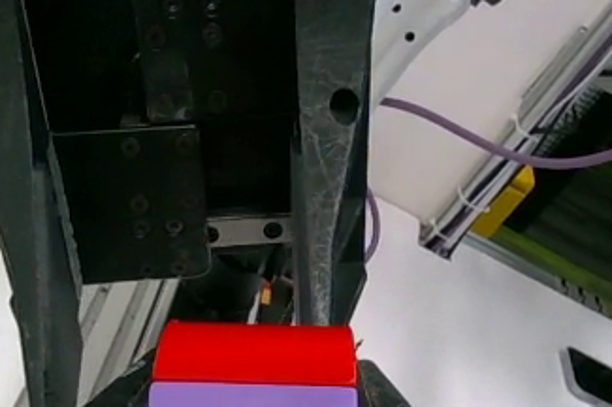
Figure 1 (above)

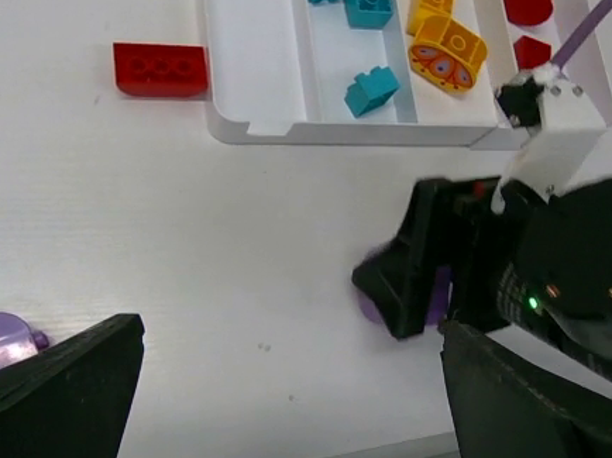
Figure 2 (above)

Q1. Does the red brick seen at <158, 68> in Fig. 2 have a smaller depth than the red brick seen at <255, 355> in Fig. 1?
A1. no

